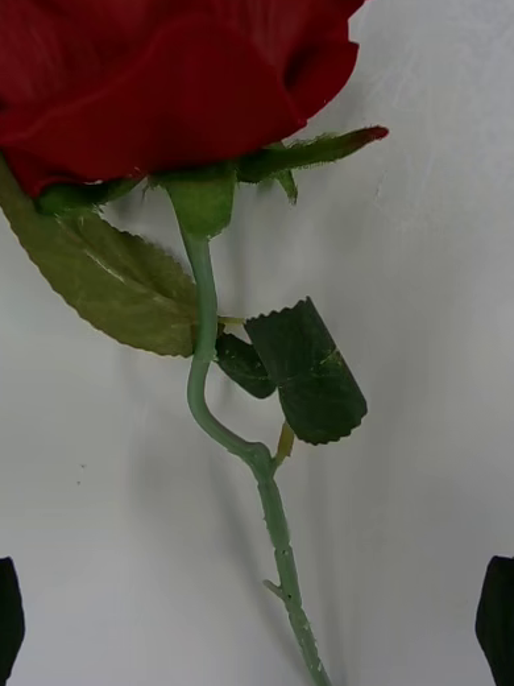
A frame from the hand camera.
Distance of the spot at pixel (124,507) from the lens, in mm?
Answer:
Looks like 185 mm.
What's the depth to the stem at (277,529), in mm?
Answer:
Somewhere near 188 mm.
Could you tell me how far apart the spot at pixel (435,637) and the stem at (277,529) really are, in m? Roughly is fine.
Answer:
0.10 m or so.
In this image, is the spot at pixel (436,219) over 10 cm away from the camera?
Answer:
Yes
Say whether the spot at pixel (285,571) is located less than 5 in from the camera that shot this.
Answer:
No
